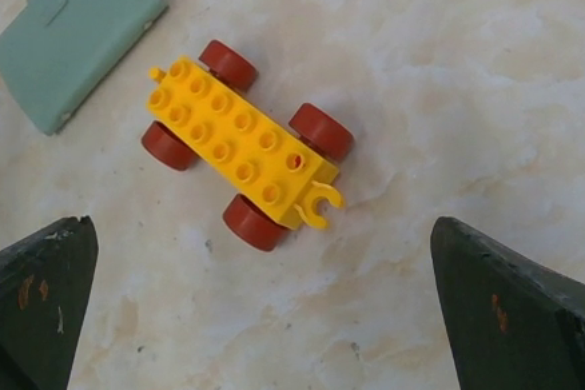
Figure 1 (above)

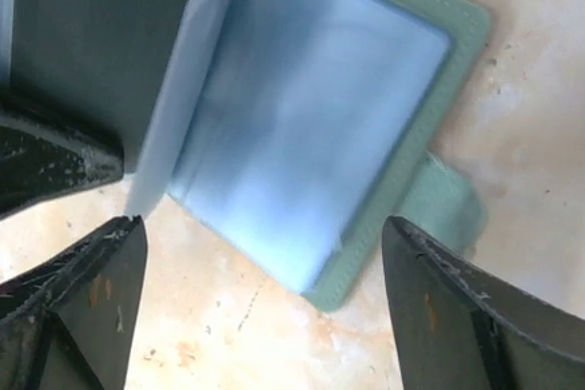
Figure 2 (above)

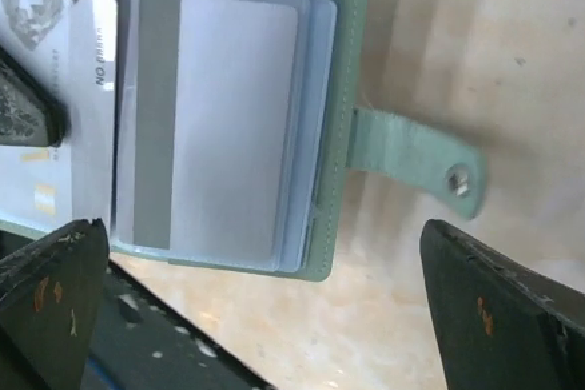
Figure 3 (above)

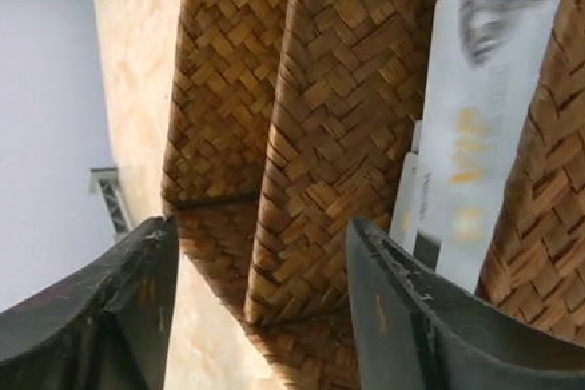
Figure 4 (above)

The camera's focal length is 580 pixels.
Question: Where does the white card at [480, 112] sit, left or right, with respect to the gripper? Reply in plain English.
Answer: Horizontally, the white card at [480, 112] is offset from the gripper to the right.

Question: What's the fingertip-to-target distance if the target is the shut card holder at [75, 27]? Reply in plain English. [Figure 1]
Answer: Measured from the fingertips, the shut card holder at [75, 27] is 9.2 in away.

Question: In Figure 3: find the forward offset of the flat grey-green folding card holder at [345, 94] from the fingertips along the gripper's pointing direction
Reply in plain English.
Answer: Along the gripper's pointing direction, the flat grey-green folding card holder at [345, 94] lies ahead of the fingertips by 1.7 in.

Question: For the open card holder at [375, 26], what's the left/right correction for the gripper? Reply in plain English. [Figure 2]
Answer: Compared with the fingertips, the open card holder at [375, 26] sits off to the side by 1.4 in to the right.

